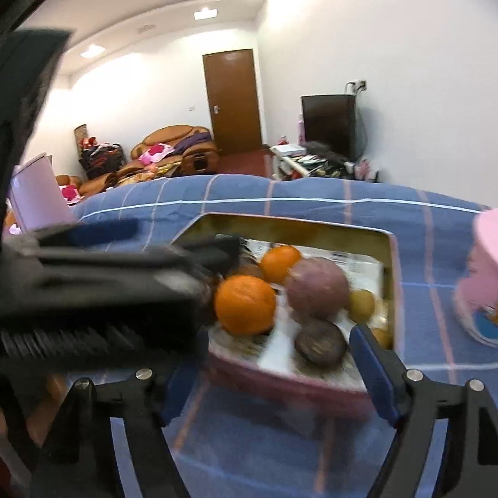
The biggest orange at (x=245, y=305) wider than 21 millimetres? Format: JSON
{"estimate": true}
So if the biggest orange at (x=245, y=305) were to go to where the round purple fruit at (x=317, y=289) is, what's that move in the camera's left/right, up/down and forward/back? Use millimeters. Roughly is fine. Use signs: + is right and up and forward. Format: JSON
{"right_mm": 49, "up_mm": 11, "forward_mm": -2}
